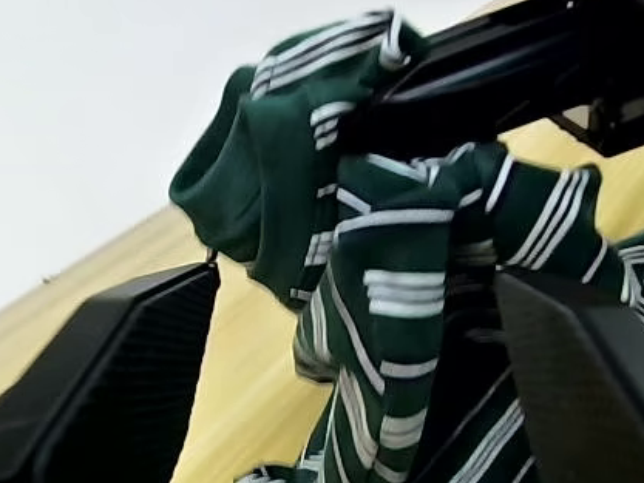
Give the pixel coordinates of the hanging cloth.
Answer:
(372, 246)

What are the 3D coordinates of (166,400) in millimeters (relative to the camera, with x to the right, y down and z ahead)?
(-25, 26, 78)

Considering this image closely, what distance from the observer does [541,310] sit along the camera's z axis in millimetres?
76

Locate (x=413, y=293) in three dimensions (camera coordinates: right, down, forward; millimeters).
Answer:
(23, 13, 118)

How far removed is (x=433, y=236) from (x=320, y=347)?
0.181ft

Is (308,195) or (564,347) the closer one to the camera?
(564,347)

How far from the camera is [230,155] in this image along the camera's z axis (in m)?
0.150

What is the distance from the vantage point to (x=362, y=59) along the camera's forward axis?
137 millimetres

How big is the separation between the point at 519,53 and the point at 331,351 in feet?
0.352

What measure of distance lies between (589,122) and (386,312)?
0.316ft

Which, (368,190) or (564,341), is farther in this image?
(368,190)

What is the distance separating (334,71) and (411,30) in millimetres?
25

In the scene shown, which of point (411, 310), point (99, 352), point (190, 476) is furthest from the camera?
point (190, 476)

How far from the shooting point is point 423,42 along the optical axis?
13.9 cm

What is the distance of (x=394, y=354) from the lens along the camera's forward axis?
0.396ft

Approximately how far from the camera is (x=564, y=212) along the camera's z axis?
13.3 cm

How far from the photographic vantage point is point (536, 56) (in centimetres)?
14.0

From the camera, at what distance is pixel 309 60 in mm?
140
